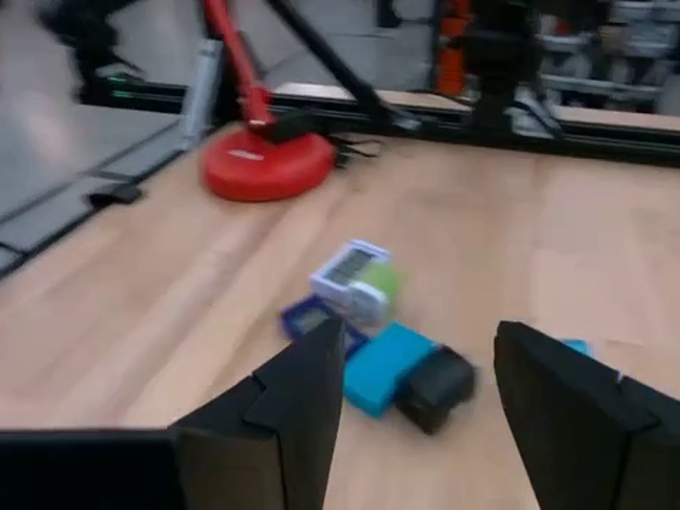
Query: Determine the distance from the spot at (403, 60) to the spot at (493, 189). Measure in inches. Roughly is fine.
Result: That's roughly 97in.
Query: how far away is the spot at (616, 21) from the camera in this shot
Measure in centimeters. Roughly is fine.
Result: I'd estimate 178cm.
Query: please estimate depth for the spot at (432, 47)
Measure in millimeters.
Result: Approximately 2462mm.
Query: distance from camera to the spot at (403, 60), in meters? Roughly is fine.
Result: About 2.70m from the camera.
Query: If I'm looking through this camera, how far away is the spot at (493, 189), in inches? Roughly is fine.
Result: Estimated at 19in.
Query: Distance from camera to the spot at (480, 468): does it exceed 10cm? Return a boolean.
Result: True
